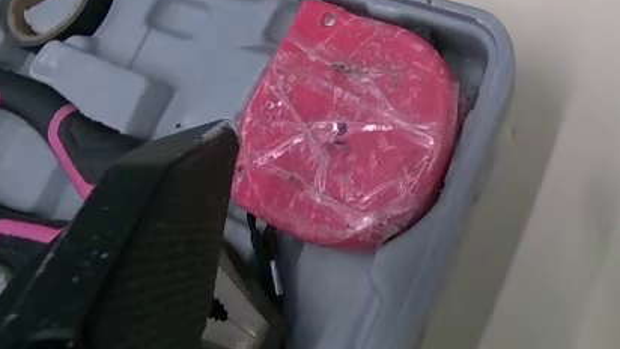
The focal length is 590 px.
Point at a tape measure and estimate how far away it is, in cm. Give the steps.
Pixel: (354, 140)
Opposite edges: (304, 241), (391, 24)
Size in the image = √((391 − 304)² + (241 − 24)²) = 234 px
Physical size ≈ 5.7 cm
Distance = focal length × physical size / size in the image = 590 × 5.7 / 234 = 14.4 cm
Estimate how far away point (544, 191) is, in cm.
13.7
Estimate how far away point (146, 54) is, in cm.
18.8
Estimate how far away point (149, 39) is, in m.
0.189
